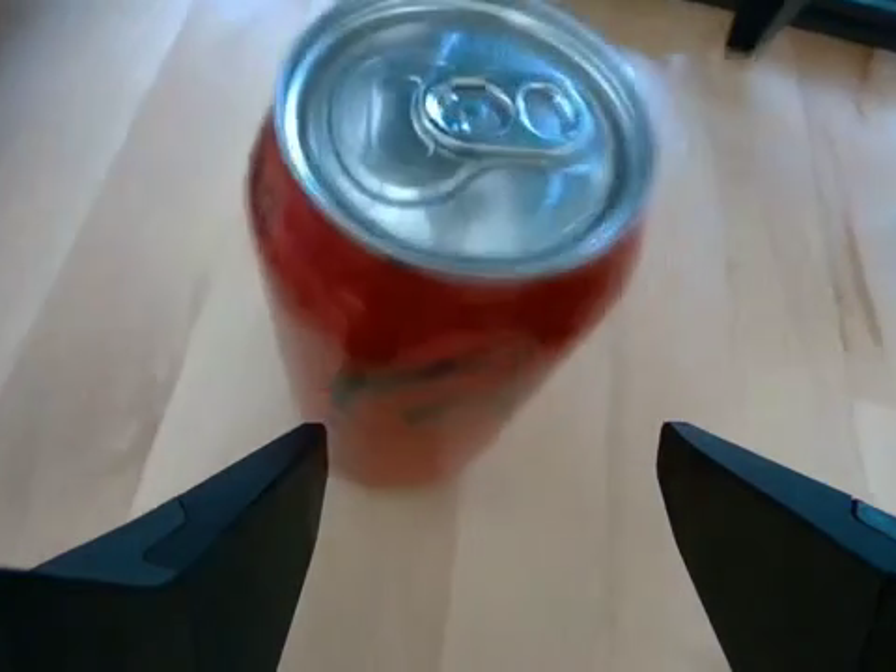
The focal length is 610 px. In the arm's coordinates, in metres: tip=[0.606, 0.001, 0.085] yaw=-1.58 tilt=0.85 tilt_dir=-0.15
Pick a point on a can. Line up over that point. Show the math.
Can: at (486, 101)
Going straight down, the gripper lands at: (425, 530)
Offset right in the picture ≈ -0.007 m (as if seen from straight overhead; perspective puts the point's pixel right of the landing spot)
Offset up in the picture ≈ 0.042 m
Picture right, in the arm's axes = (cos(yaw), sin(yaw)) = (cos(-1.58), sin(-1.58)) = (-0.009, -1.000)
Picture up, in the arm's axes = (-sin(yaw), cos(yaw)) = (1.000, -0.009)
Move = offset right × picture right + offset up × picture up = -0.007 × (-0.009, -1.000) + 0.042 × (1.000, -0.009) = (0.042, 0.007) m
Target = tip + move = (0.606, 0.001) + (0.042, 0.007) = (0.648, 0.008) m
Length of the move = √(0.042² + 0.007²) = 0.043 m
Lined up before moving (within 0.02 m)? 0.043 ≥ 0.02, so no
